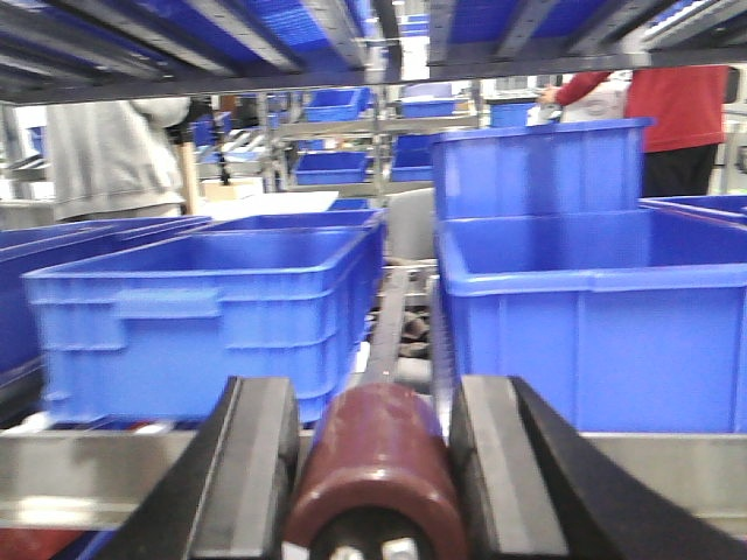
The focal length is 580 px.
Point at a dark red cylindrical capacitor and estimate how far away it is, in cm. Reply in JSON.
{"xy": [381, 467], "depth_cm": 9.5}
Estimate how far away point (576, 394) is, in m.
0.533
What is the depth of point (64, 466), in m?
0.568
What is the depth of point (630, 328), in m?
0.512
